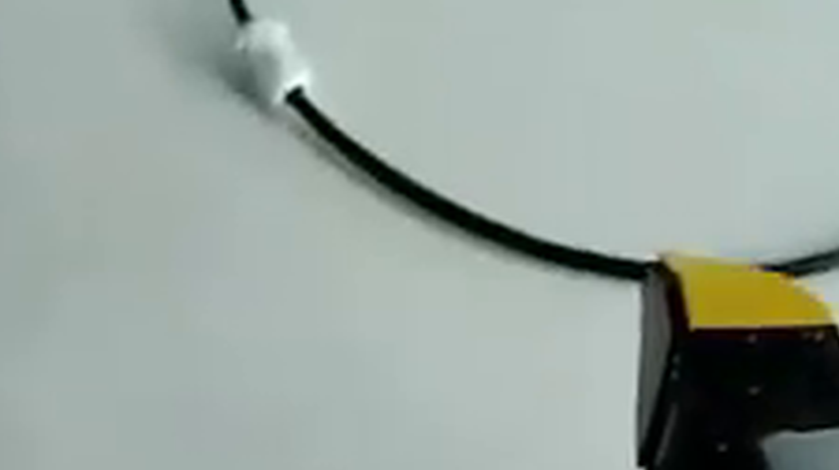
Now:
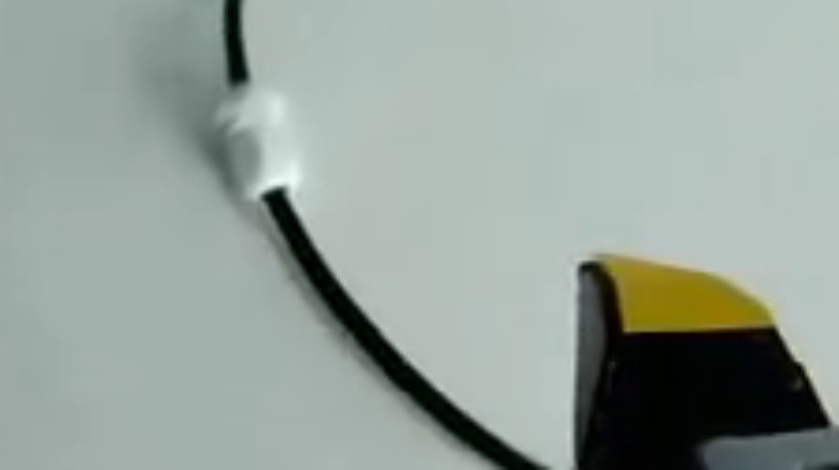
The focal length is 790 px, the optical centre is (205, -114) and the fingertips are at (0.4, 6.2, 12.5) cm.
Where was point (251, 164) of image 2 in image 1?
[272, 79]
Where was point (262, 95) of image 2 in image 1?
[266, 24]
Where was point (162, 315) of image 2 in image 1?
[218, 205]
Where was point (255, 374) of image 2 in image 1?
[306, 231]
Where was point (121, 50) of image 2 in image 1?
[141, 25]
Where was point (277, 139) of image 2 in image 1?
[287, 54]
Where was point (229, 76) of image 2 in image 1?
[235, 17]
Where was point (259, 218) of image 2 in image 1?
[284, 117]
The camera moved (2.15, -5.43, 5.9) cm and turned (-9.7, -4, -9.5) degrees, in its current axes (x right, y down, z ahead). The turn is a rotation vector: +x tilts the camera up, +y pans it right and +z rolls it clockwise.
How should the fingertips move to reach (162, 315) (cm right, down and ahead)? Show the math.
Same point in image 1: (218, 205)
Lens distortion: too large to triangulate
Depth ≈ 19.1 cm
Right of the camera ≈ -1.2 cm
Down from the camera ≈ 11.6 cm
Offset = (right, down, depth) − fingertips = (-1.2, 11.6, 19.1) − (0.4, 6.2, 12.5) = (-1.6, 5.4, 6.6) cm
Between the fingers? no
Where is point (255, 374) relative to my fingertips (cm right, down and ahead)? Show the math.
Same point in image 1: (306, 231)
Lens distortion: too large to triangulate
Depth ≈ 17.5 cm
Right of the camera ≈ 1.3 cm
Down from the camera ≈ 12.5 cm
Offset = (right, down, depth) − fingertips = (1.3, 12.5, 17.5) − (0.4, 6.2, 12.5) = (0.9, 6.3, 5.0) cm
Between the fingers? no
